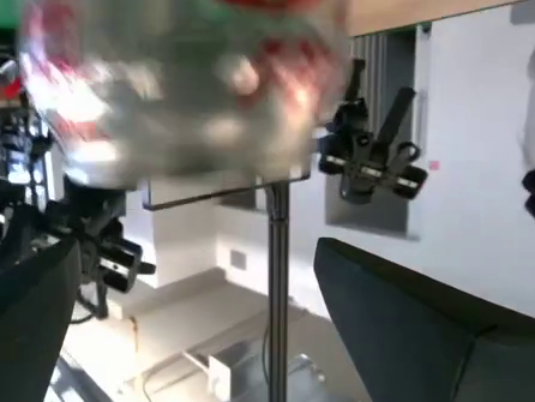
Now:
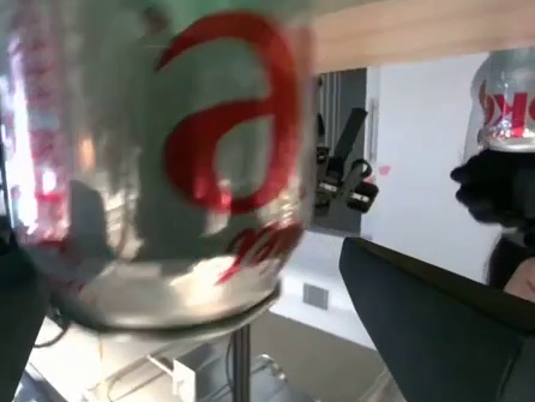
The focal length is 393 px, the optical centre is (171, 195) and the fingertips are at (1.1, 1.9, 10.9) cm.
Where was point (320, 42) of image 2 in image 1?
out of view
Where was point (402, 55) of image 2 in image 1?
[454, 4]
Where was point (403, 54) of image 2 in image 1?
[455, 2]
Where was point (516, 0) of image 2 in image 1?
out of view
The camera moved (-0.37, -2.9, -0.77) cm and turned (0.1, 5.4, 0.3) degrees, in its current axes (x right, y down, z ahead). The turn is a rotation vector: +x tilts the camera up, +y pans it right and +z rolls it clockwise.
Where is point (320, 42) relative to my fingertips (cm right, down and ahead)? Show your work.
Match in image 1: out of view, so can't triangulate
Depth by eye ≈ 22.9 cm
Right of the camera = (x − centre x) × depth ÷ focal length = (320 − 171) × 22.9 ÷ 393 = 8.7 cm
Down from the camera = (y − centre y) × depth ÷ focal length = (42 − 195) × 22.9 ÷ 393 = -8.9 cm
From the fingertips = (right, down, depth) − fingertips = (8.7, -8.9, 22.9) − (1.1, 1.9, 10.9) = (7.6, -10.8, 12.0) cm
Would closing now pinch that exact spot? no
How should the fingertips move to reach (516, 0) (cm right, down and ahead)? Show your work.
Match in image 1: out of view, so can't triangulate
Depth by eye ≈ 15.8 cm
Right of the camera = (x − centre x) × depth ÷ focal length = (516 − 171) × 15.8 ÷ 393 = 13.9 cm
Down from the camera = (y − centre y) × depth ÷ focal length = (0 − 195) × 15.8 ÷ 393 = -7.8 cm
From the fingertips = (right, down, depth) − fingertips = (13.9, -7.8, 15.8) − (1.1, 1.9, 10.9) = (12.8, -9.7, 4.9) cm
Would closing now pinch that exact spot? no
